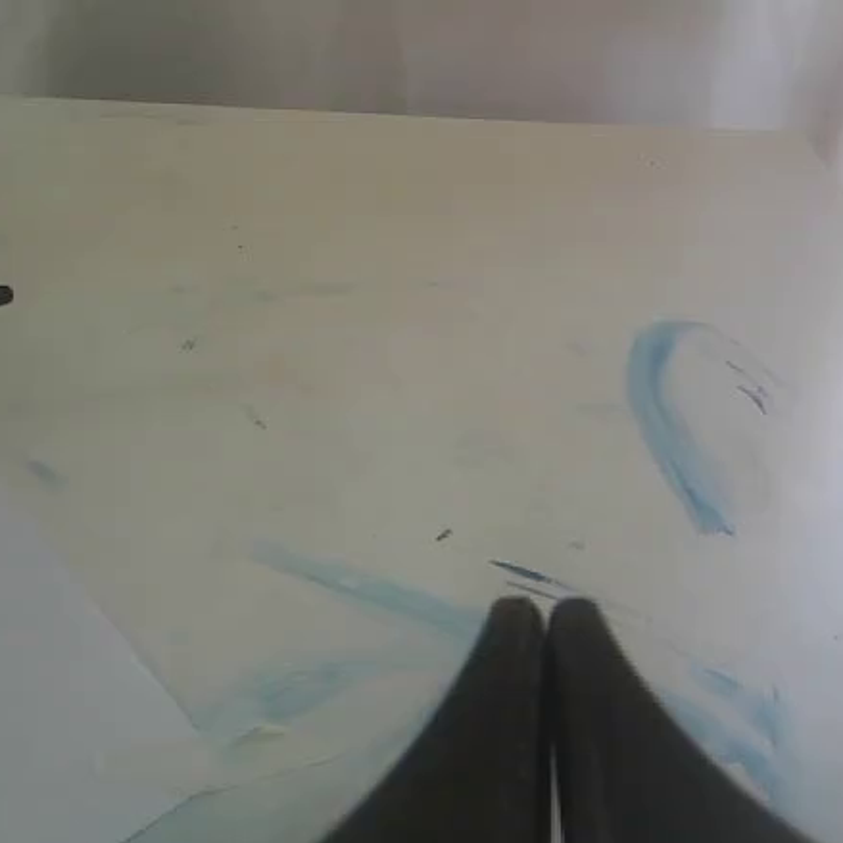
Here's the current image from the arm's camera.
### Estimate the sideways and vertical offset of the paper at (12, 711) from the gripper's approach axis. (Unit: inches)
The gripper should go 5.8 in left and 4.0 in down.

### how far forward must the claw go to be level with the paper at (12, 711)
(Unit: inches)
About 5.1 in along the axis.

